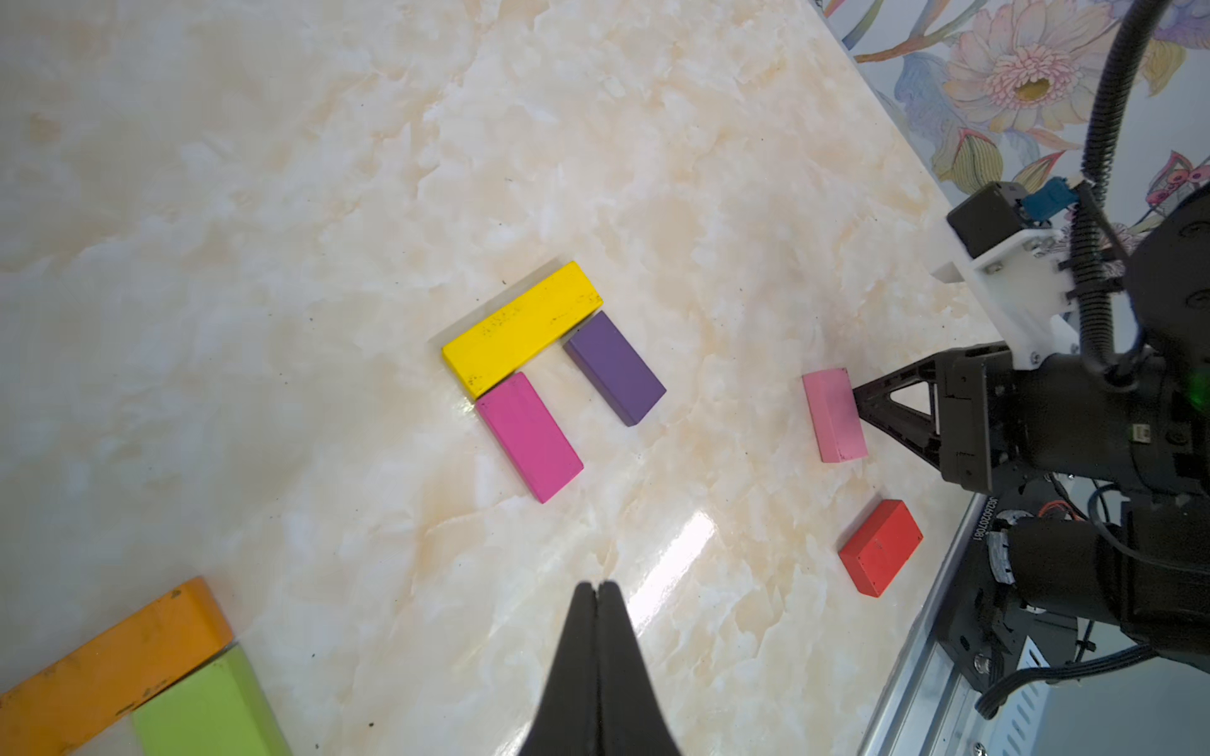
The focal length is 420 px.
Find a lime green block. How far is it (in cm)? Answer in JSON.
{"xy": [212, 715], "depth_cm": 15.8}
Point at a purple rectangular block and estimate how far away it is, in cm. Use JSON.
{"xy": [599, 348], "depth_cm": 24.2}
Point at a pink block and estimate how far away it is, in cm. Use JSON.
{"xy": [514, 413], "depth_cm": 21.8}
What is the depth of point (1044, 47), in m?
0.380
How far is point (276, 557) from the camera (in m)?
0.185
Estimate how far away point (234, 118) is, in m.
0.215
